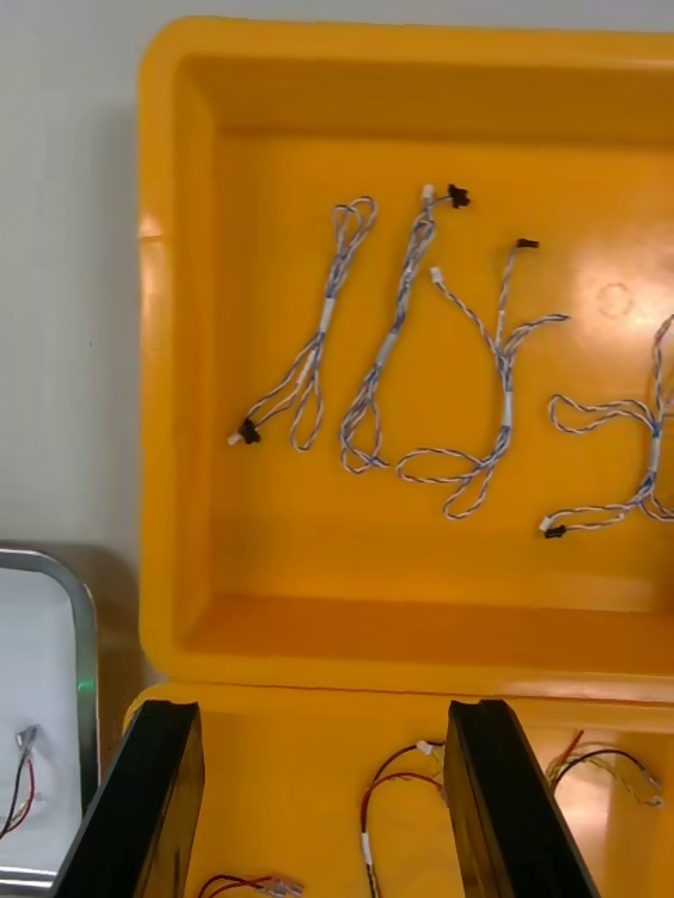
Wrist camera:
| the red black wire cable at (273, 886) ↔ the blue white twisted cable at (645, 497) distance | 34.3 centimetres. |
